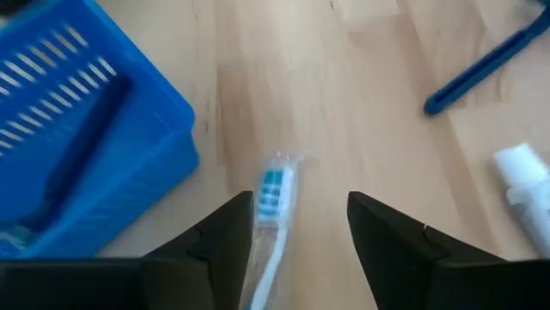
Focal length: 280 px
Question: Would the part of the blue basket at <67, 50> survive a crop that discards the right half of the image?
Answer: yes

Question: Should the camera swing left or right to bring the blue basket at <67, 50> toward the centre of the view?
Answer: left

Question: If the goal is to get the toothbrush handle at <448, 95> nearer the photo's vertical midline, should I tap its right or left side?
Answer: right

